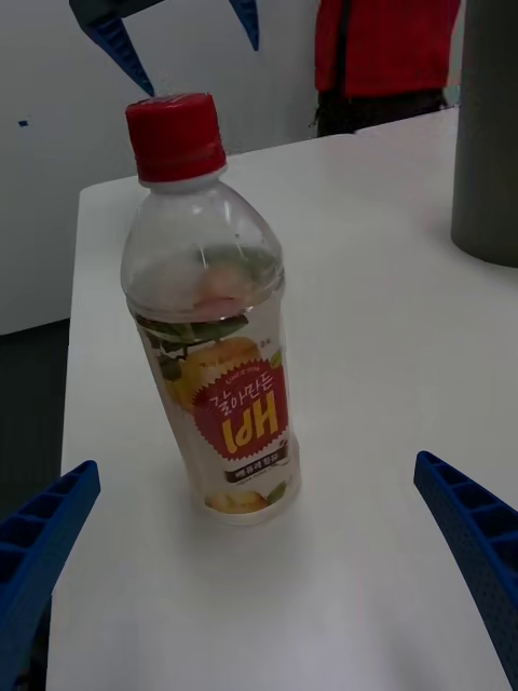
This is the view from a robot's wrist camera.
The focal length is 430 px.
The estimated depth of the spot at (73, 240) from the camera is 166.8 cm.
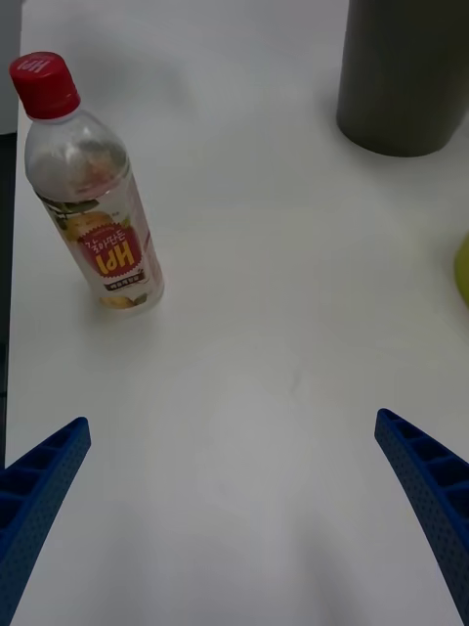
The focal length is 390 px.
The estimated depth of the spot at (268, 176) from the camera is 46.2 cm.
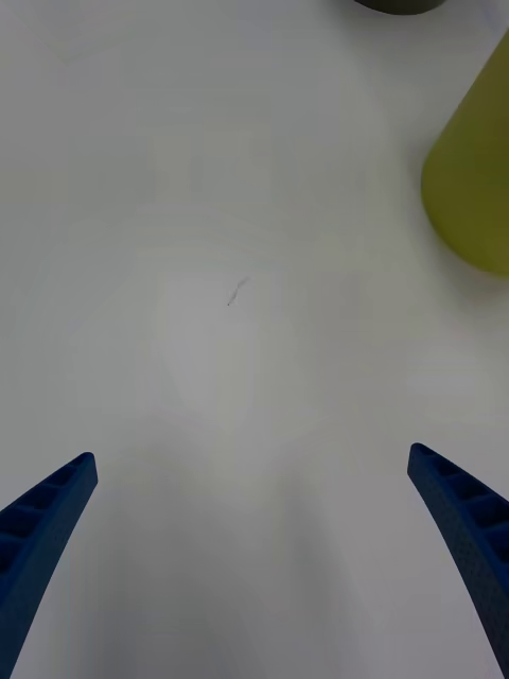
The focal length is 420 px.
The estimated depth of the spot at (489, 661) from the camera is 28.9 cm.
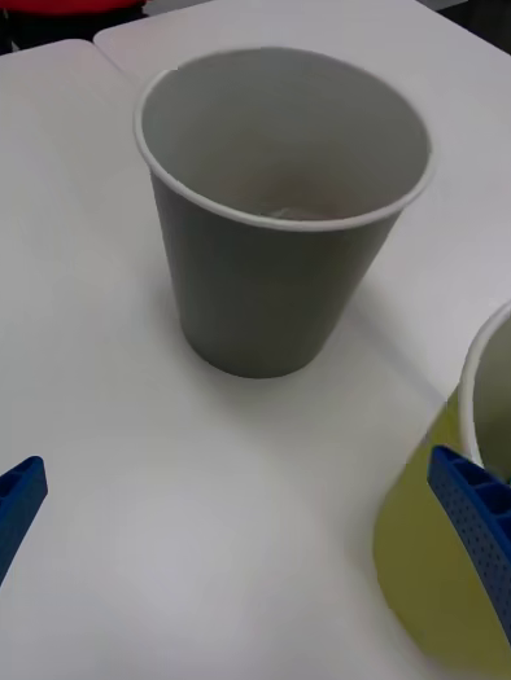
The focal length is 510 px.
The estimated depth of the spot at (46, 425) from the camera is 43.8 cm.
